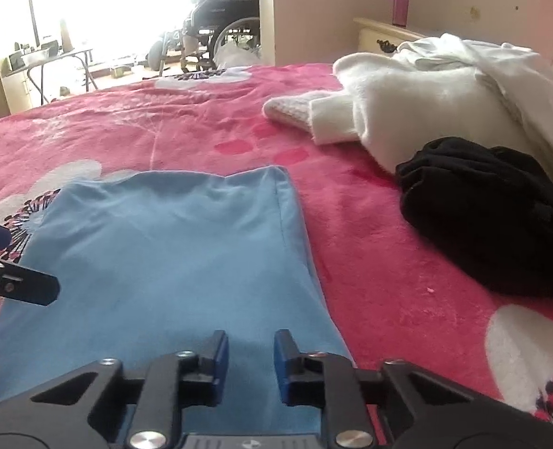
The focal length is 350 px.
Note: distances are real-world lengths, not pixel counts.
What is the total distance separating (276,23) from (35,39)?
1.69 meters

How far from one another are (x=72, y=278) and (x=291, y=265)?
0.528ft

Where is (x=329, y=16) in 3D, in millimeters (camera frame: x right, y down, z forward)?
(260, -963, 1415)

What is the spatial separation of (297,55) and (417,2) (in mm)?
625

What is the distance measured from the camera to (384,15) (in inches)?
54.82

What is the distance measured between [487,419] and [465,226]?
22.3 cm

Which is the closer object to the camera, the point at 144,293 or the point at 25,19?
the point at 144,293

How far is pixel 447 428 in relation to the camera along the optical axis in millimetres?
54

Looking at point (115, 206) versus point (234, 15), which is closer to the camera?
point (115, 206)

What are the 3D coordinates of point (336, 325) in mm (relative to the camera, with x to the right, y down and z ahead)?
(39, 65, 219)

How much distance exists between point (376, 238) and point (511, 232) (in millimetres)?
114

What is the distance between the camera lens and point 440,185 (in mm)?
261

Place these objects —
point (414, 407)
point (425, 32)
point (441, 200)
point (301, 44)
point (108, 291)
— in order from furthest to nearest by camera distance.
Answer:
point (301, 44) > point (425, 32) > point (441, 200) > point (108, 291) > point (414, 407)

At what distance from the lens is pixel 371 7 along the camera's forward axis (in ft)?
4.52

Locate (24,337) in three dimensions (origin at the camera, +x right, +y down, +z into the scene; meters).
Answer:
(-0.172, 0.075, 0.187)

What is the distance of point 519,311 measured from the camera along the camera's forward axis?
0.22m

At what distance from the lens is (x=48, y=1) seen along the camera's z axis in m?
1.81

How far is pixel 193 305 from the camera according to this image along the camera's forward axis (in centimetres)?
21.3

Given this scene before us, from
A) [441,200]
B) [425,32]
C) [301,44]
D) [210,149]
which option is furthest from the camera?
[301,44]

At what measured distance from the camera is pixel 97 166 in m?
0.40

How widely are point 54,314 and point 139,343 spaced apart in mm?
75

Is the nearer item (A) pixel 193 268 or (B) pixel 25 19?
(A) pixel 193 268

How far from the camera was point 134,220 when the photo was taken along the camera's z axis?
28.1 centimetres
